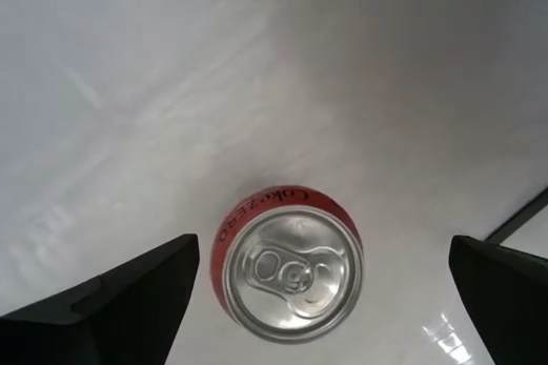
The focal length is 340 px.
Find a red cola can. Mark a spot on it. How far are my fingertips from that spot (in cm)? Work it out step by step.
Where the fingertips would meet: at (312, 252), depth ≈ 11.0 cm
Red cola can: at (288, 257), depth ≈ 12.7 cm
Ahead = object depth - fingertip depth = 12.7 - 11.0 = 1.7 cm
Right of the fingertips ≈ -0.7 cm
Down from the fingertips ≈ 0.5 cm
Straight-line distance = sqrt(ahead^2 + right^2 + down^2) = sqrt(1.7^2 + (-0.7)^2 + 0.5^2) = 1.9 cm
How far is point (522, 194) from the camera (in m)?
0.275
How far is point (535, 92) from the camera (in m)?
0.269
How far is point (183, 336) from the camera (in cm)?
24.7
